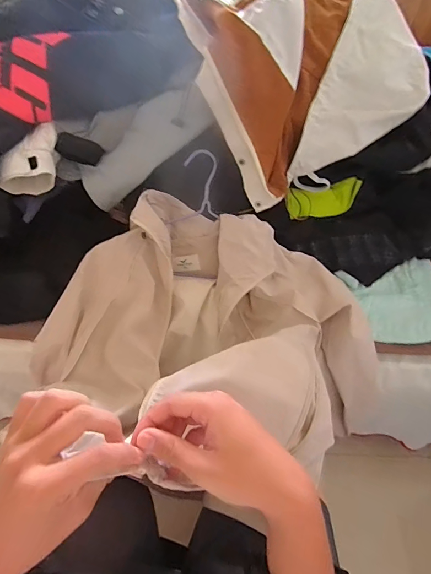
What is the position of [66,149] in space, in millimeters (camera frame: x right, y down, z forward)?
(-276, -255, 670)

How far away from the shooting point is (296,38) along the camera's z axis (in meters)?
0.609

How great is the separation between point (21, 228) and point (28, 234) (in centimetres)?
1.8

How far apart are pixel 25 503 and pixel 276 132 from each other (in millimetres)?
618

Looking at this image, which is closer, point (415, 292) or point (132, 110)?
point (132, 110)

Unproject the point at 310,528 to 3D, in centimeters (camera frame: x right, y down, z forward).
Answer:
(7.1, 18.1, 27.2)

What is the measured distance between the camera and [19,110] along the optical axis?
63.3 cm

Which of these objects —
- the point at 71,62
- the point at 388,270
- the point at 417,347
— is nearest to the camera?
the point at 71,62

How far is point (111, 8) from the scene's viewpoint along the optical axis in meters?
0.689

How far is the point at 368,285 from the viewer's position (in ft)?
2.559

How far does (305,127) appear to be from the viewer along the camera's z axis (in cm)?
63.3

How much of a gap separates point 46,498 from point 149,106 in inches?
25.34

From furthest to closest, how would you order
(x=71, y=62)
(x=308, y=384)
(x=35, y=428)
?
(x=71, y=62) → (x=308, y=384) → (x=35, y=428)

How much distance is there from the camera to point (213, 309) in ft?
2.200

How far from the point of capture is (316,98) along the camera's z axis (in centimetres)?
62.9

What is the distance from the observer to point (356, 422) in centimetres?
77.7

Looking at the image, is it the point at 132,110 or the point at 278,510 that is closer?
the point at 278,510

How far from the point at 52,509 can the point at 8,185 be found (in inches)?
22.41

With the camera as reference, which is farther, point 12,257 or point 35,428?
point 12,257

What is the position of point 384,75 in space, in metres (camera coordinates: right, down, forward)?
(0.300, -0.376, 0.641)

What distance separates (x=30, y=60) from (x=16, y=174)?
0.650 feet

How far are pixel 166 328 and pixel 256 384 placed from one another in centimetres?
27.1

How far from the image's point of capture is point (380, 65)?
0.641 m
